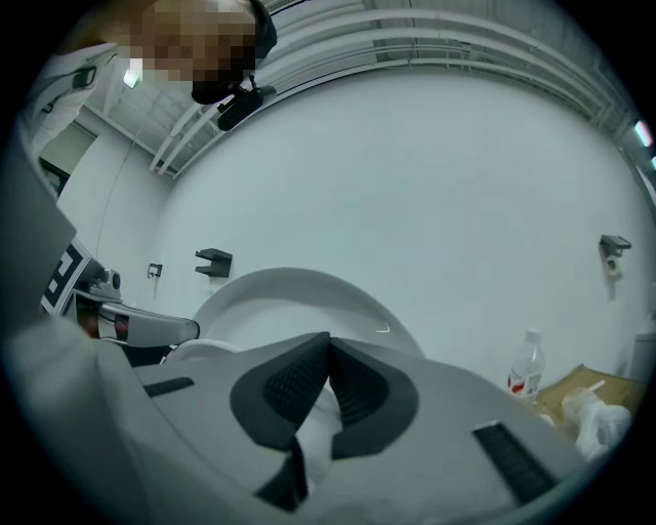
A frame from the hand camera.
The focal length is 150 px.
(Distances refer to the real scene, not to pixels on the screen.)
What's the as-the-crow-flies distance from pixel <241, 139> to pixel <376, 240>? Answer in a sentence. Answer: A string stretched from pixel <241, 139> to pixel <376, 240> would measure 145.8 cm.
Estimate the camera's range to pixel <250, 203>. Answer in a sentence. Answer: Pixel <250, 203> sits 64.5 cm from the camera.
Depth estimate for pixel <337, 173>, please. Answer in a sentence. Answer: The depth at pixel <337, 173> is 51.1 cm.
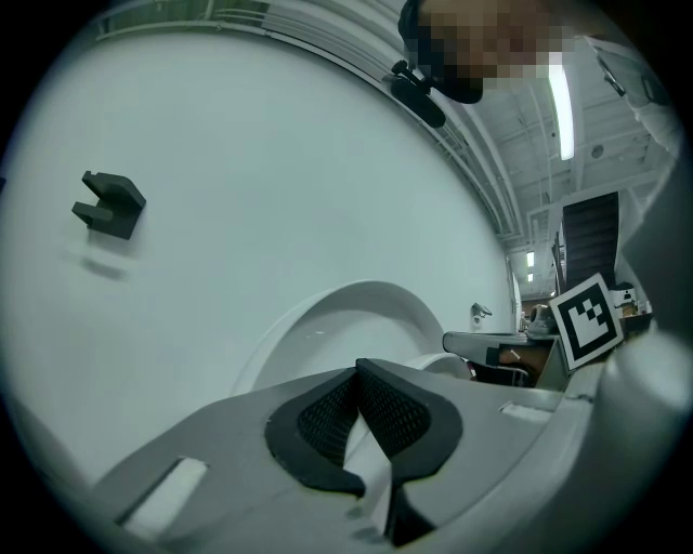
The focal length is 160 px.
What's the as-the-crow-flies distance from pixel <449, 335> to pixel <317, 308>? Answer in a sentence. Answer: A string stretched from pixel <449, 335> to pixel <317, 308> would measure 16.3 cm.
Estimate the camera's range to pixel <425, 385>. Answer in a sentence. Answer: Pixel <425, 385> sits 6.7 cm from the camera.
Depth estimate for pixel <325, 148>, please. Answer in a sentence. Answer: The depth at pixel <325, 148> is 45.3 cm.
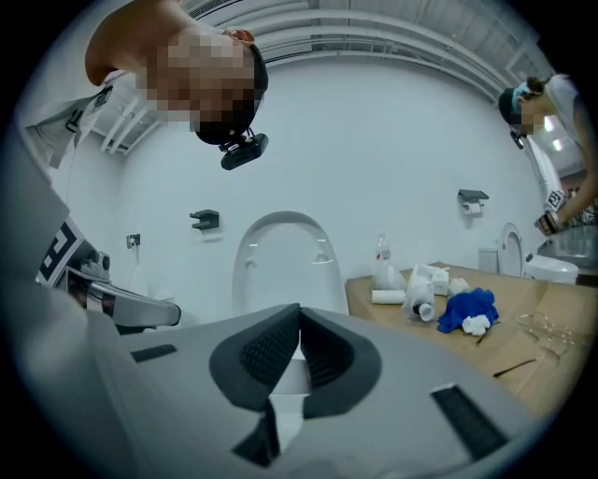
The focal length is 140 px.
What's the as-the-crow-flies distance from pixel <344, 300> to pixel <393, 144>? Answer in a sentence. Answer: A string stretched from pixel <344, 300> to pixel <393, 144> would measure 91.3 cm.
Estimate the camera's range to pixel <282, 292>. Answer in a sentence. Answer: Pixel <282, 292> sits 45.8 cm from the camera.
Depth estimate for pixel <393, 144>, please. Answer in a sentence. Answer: The depth at pixel <393, 144> is 67.7 cm.
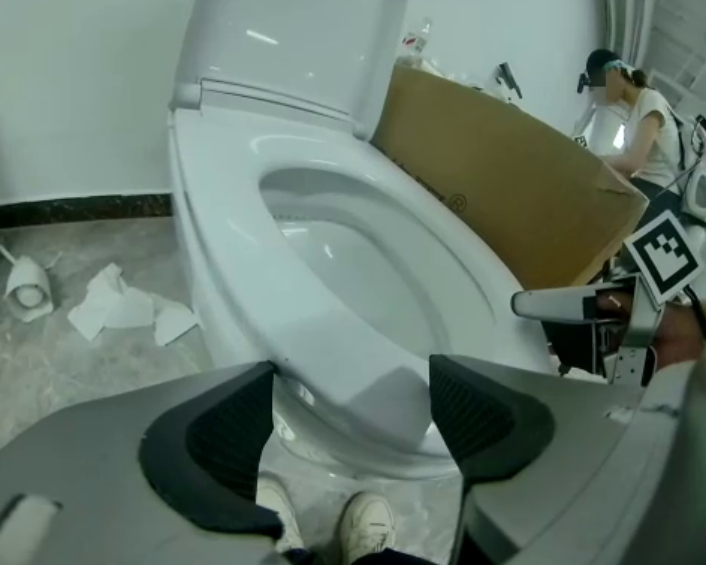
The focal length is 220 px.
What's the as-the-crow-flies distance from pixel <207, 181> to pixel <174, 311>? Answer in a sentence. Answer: A string stretched from pixel <207, 181> to pixel <174, 311> would measure 46.3 cm.
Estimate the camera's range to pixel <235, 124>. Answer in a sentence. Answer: Pixel <235, 124> sits 22.7 cm from the camera.
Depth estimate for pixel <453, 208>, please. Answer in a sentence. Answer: The depth at pixel <453, 208> is 36.2 cm.
